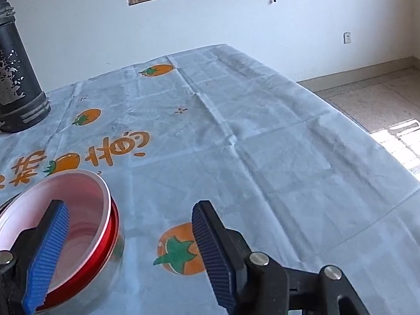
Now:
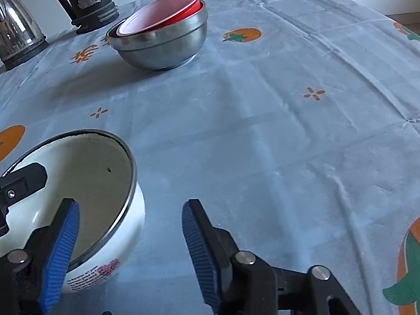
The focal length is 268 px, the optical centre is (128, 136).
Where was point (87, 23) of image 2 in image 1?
[10, 122]
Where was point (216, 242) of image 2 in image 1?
on the gripper
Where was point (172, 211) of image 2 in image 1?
out of view
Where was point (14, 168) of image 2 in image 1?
moved
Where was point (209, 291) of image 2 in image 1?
on the gripper
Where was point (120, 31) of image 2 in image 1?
out of view
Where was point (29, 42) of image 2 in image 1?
out of view
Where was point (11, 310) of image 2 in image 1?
on the gripper
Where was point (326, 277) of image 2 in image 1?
on the gripper
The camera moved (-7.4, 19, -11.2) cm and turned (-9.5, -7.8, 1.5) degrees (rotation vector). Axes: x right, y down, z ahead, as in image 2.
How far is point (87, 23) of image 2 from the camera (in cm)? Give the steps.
In image 1: (10, 122)
Lens distortion: too large to triangulate
Depth by eye: about 67.1 cm
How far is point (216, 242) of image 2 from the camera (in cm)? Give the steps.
In image 1: it moves with the camera, so can't triangulate
Depth by eye: about 8.1 cm
